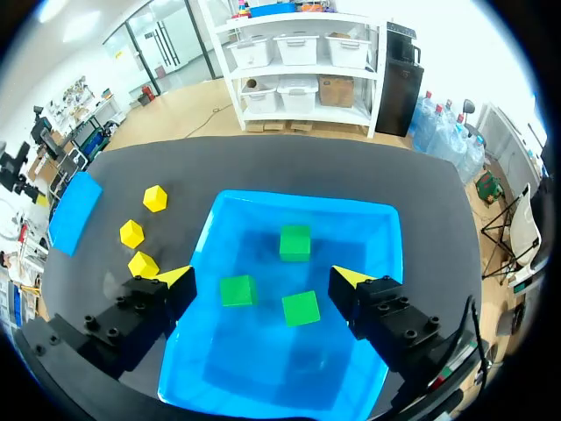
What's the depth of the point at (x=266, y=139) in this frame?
32.2 centimetres
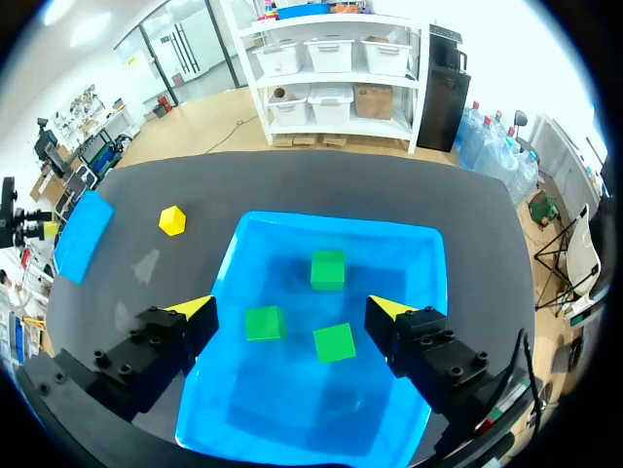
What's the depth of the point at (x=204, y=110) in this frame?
244.5 centimetres
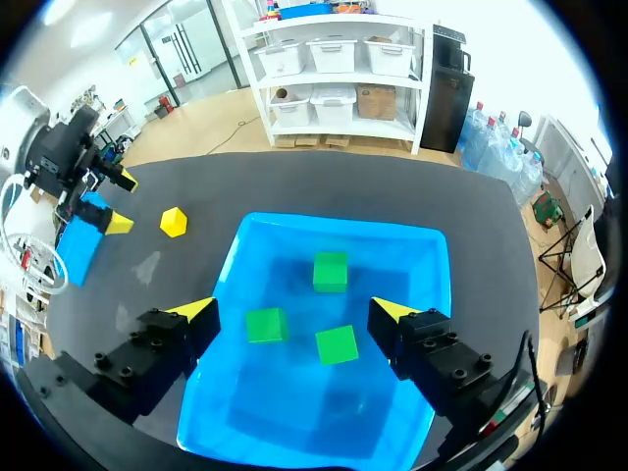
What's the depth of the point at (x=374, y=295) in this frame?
18.6 centimetres
